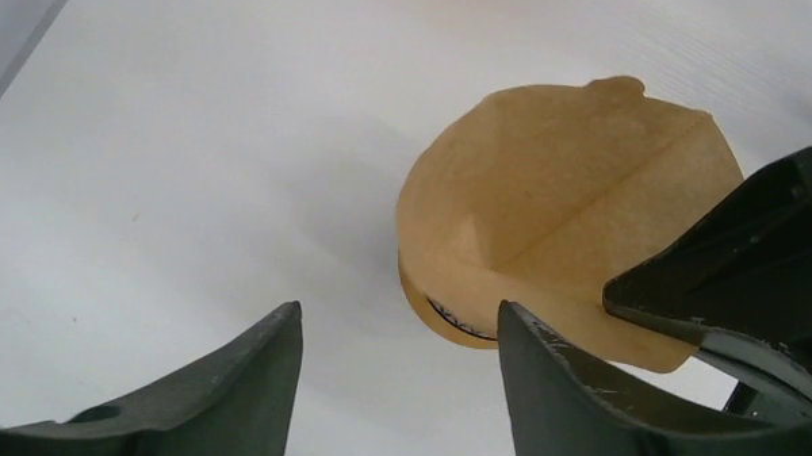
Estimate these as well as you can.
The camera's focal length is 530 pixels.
| tool tip to the filter seen at (563, 211) | 4 inches |
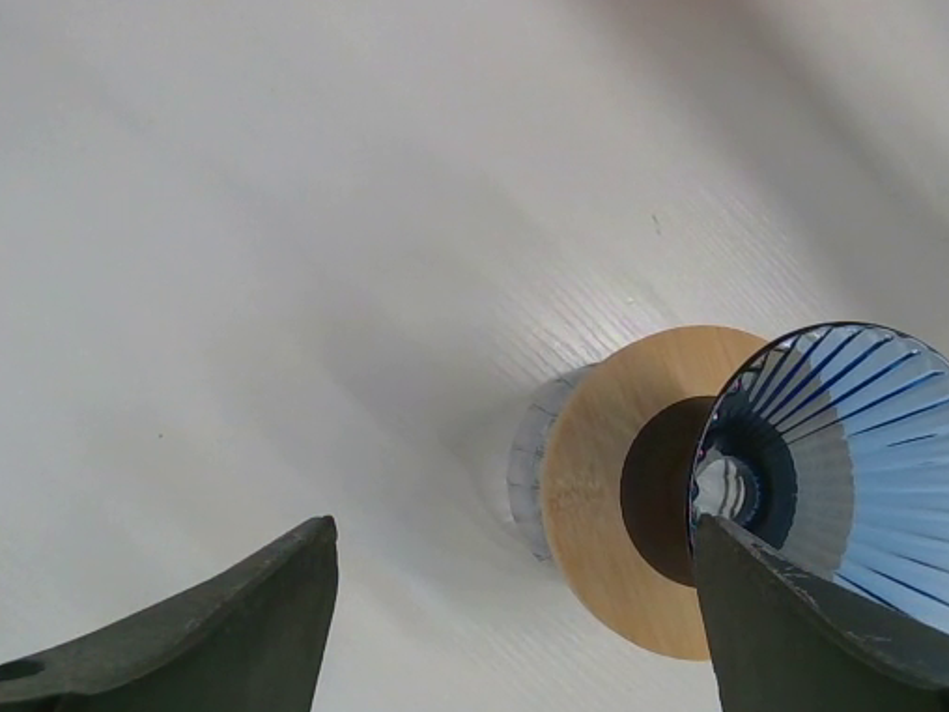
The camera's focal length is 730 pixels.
| tool tip to the dark-blue dripper seen at (877, 468) | 5 inches |
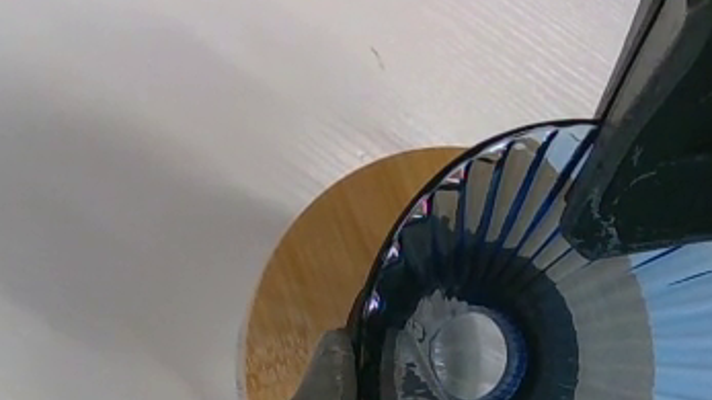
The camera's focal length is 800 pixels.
| tool tip to the dripper seen at (645, 351) | 3 inches |
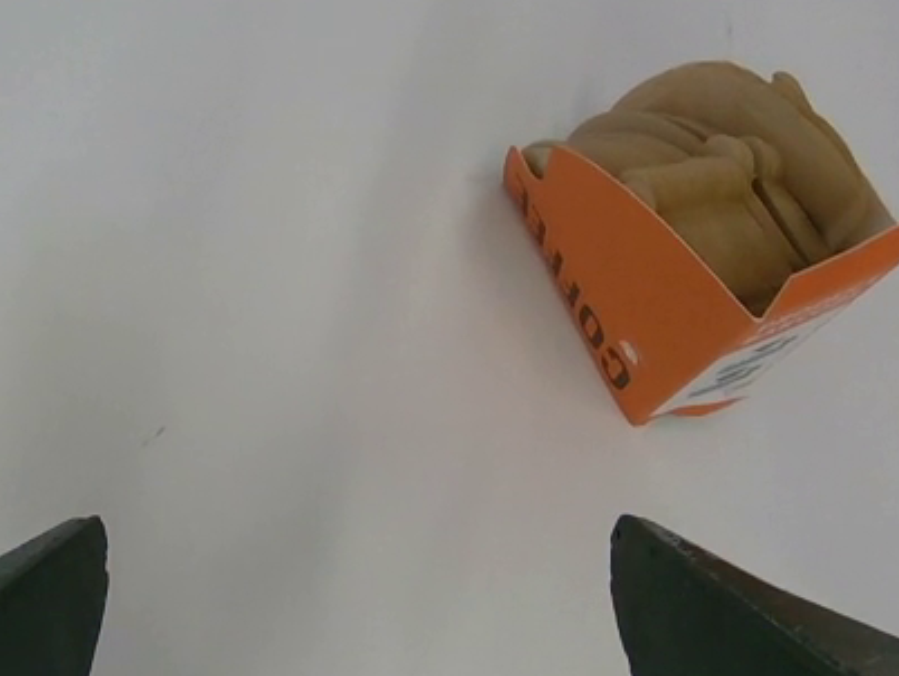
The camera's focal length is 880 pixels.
| tool tip to the orange box seen at (631, 321) | 8 inches |
